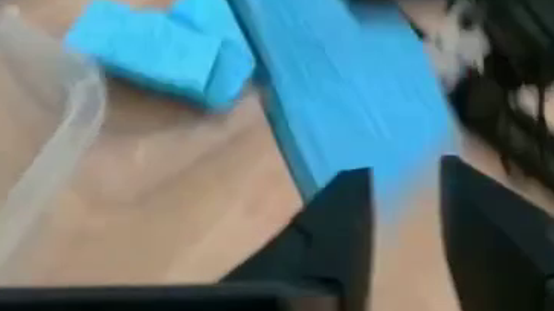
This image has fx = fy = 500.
Would taping a card over the right half of the image leave the blue sponge at (151,51) mostly uncovered?
yes
Nudging the blue sponge at (151,51) so it sits further from the image's vertical centre line means moving it which way, left or right?
left
